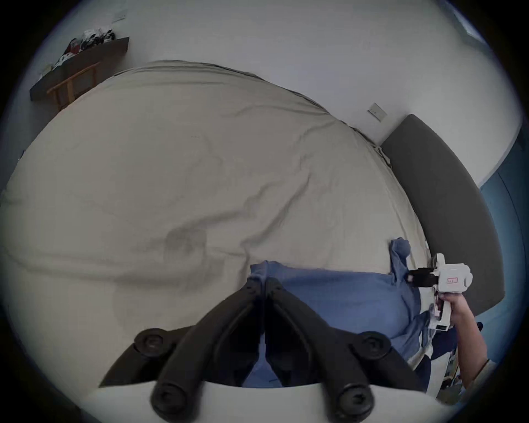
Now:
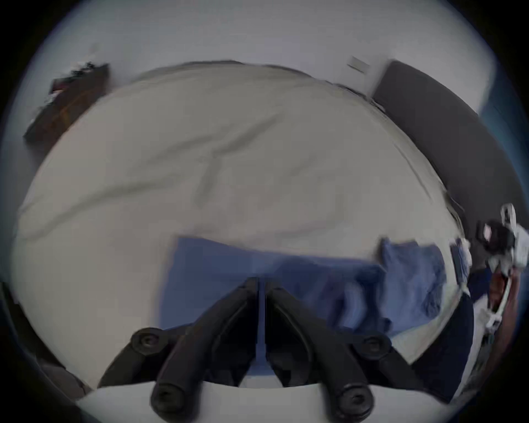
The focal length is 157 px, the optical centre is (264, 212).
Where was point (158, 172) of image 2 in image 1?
[182, 274]
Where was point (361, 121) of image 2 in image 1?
[374, 192]
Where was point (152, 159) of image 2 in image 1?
[171, 248]
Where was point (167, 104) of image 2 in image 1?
[186, 140]
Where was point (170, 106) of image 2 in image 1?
[190, 147]
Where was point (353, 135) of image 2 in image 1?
[366, 217]
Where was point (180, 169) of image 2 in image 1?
[209, 276]
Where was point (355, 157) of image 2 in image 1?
[364, 250]
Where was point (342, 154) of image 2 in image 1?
[355, 249]
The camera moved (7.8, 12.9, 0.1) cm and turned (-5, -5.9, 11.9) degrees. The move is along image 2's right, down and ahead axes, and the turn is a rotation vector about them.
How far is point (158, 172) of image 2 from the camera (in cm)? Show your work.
Same point in image 1: (182, 274)
Lens distortion: too large to triangulate
Estimated depth: about 17.5 cm
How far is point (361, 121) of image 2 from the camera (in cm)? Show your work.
Same point in image 1: (374, 192)
Lens distortion: too large to triangulate
Estimated depth: about 44.5 cm
